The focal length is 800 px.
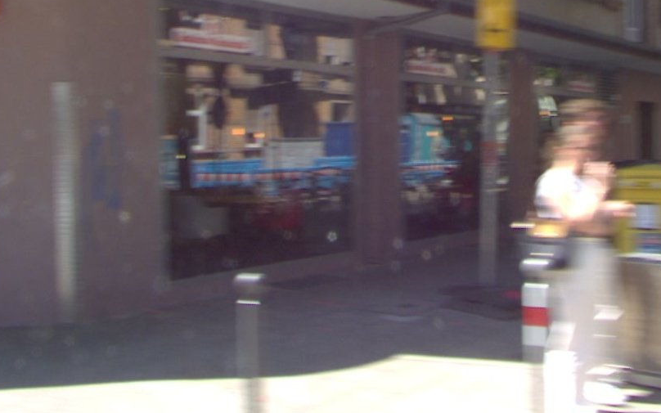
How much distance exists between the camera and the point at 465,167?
42.7ft

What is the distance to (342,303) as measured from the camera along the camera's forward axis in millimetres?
7742

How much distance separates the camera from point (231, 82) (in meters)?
15.4

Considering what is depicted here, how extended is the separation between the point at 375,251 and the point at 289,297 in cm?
305

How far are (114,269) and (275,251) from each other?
10.2ft

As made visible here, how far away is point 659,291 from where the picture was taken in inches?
195

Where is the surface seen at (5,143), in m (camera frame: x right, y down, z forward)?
(-2.78, -0.53, 7.05)

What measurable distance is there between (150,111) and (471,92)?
8915 mm

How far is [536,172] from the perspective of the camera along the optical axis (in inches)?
181

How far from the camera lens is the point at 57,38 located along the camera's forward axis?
23.8 ft

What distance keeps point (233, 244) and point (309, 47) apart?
3.86 metres

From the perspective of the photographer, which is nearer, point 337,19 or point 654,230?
point 654,230

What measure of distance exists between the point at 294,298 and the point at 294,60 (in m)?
3.46

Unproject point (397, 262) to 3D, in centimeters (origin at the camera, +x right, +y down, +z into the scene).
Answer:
(86, 68, 1008)

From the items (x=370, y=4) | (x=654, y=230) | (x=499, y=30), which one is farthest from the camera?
(x=499, y=30)

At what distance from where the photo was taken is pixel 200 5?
8.51m

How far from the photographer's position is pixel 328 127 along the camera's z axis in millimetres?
10097

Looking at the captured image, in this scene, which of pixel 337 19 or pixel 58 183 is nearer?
pixel 58 183

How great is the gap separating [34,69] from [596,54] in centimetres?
1034

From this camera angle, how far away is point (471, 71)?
1279 centimetres

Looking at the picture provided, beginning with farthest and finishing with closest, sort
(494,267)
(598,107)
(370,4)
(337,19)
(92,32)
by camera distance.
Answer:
(598,107) > (337,19) > (370,4) > (92,32) > (494,267)

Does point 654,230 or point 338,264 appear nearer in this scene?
point 654,230

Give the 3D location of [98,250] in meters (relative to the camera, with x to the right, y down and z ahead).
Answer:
(-2.16, 0.39, 7.66)
